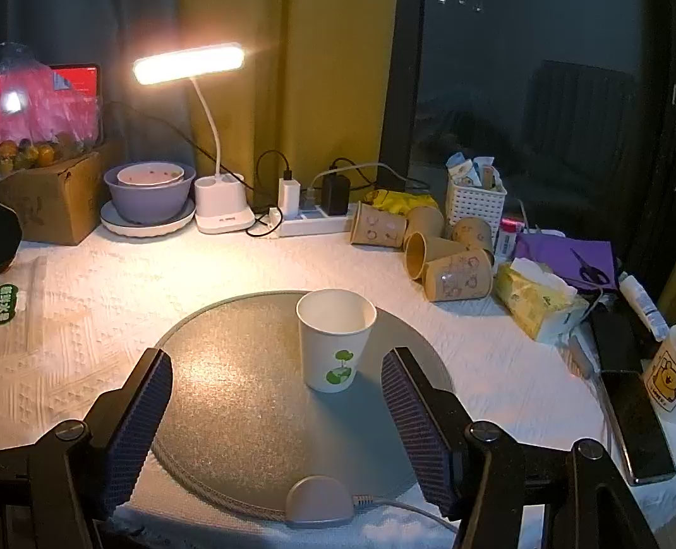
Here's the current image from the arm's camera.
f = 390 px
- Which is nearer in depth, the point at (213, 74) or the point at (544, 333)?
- the point at (544, 333)
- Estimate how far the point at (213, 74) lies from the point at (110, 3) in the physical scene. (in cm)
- around 28.1 centimetres
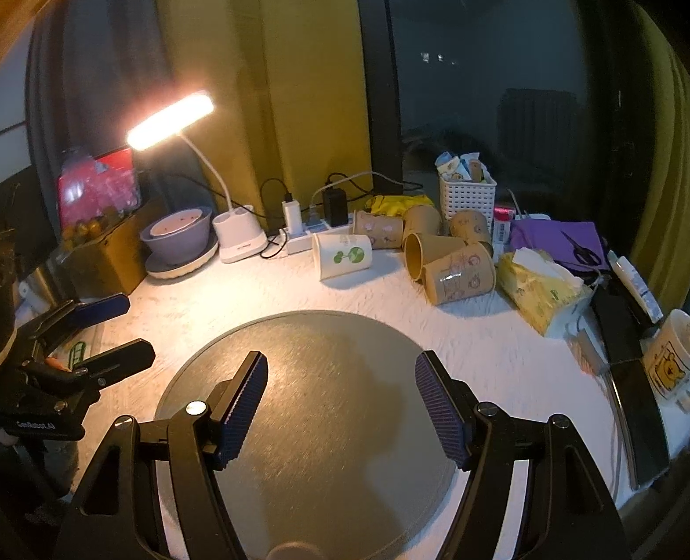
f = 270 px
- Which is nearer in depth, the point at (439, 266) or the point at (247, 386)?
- the point at (247, 386)
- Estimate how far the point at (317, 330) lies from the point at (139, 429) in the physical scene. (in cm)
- around 27.1 centimetres
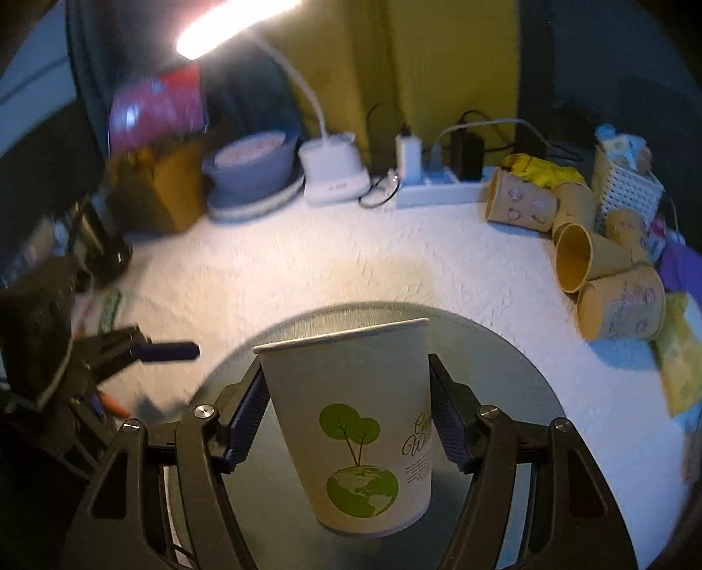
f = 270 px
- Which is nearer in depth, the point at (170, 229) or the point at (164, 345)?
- the point at (164, 345)
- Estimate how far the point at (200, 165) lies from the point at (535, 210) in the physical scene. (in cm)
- around 50.8 centimetres
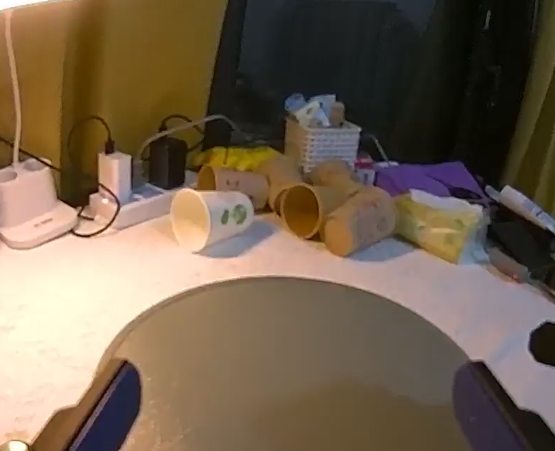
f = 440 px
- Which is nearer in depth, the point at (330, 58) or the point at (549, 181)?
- the point at (330, 58)
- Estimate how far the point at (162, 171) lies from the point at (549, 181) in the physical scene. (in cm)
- around 104.5 centimetres
